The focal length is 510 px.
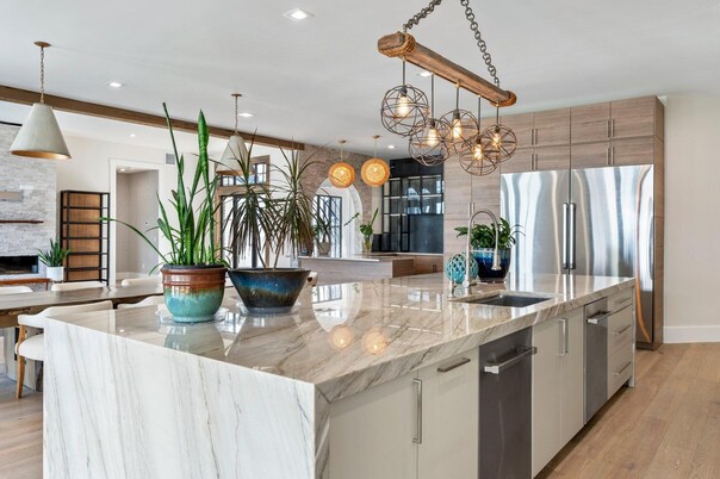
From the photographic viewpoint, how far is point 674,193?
5.66 m

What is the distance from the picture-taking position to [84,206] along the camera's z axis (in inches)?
353

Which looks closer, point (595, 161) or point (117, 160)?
point (595, 161)

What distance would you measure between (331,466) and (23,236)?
26.7 ft

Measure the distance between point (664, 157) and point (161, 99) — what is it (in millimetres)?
5600

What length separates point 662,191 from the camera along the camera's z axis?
18.3 feet

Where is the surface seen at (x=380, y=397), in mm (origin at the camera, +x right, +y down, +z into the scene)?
(54, 410, 1329)

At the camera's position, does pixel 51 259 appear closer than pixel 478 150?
No

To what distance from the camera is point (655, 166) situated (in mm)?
5232

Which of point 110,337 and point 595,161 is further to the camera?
point 595,161

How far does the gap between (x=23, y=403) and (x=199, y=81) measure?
314cm

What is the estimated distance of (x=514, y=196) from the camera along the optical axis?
6035 mm

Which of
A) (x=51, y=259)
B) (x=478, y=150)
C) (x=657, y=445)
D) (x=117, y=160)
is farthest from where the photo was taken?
(x=117, y=160)

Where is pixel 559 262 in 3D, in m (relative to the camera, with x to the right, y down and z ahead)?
(2.22, 0.26, 5.70)

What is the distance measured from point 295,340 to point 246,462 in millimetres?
400

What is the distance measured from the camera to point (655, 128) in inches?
206

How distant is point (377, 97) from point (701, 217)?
3769 millimetres

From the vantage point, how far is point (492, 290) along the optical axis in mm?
3017

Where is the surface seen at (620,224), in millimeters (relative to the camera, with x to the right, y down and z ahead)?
(2726, -156, 5380)

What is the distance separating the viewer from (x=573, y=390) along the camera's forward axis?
8.90ft

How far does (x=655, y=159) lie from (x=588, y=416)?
3412mm

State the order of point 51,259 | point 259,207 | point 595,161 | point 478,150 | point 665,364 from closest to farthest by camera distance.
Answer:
point 259,207, point 478,150, point 665,364, point 595,161, point 51,259

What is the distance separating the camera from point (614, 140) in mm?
5426
